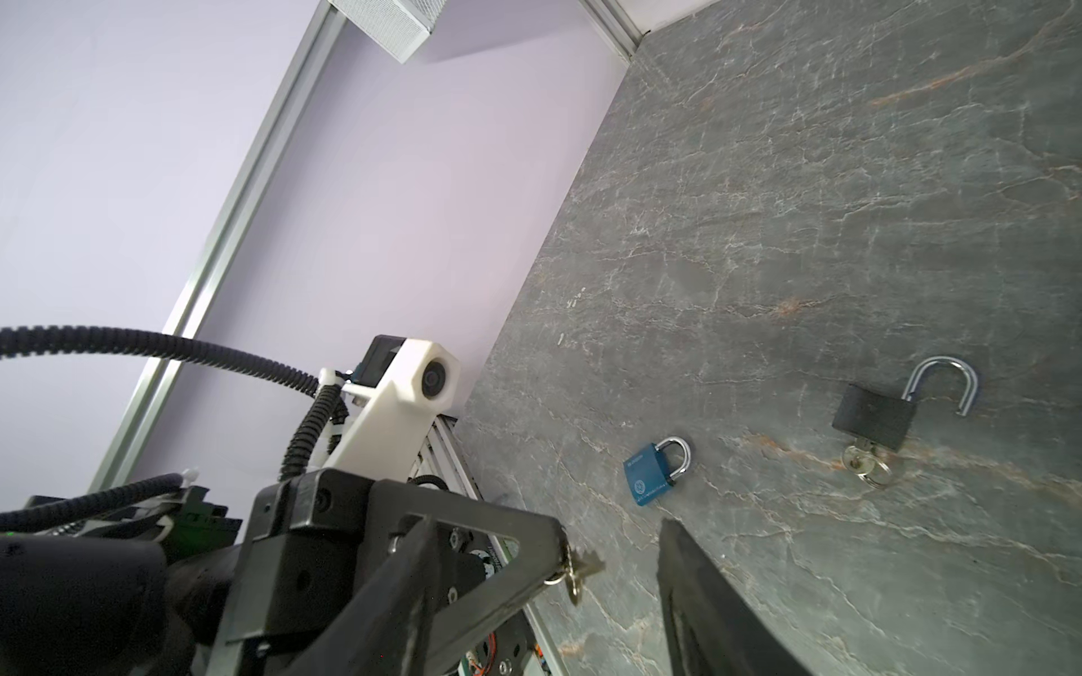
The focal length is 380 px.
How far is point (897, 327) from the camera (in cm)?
24.1
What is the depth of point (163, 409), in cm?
50.6
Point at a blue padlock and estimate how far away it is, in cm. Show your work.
Position in the image: (648, 472)
Endpoints: (628, 485), (689, 447)
Size in the image = √((689 - 628)² + (485 - 447)²) = 72 px
Physical size ≈ 6.0 cm
Distance from the camera = focal length × physical size / size in the image = 380 × 6.0 / 72 = 31.7 cm
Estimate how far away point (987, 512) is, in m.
0.188
